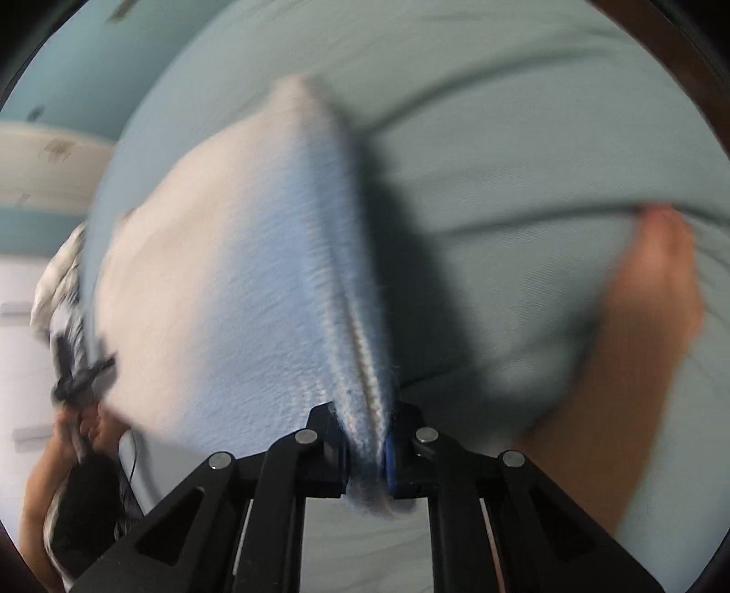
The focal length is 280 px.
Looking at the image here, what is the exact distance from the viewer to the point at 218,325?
15.6 centimetres
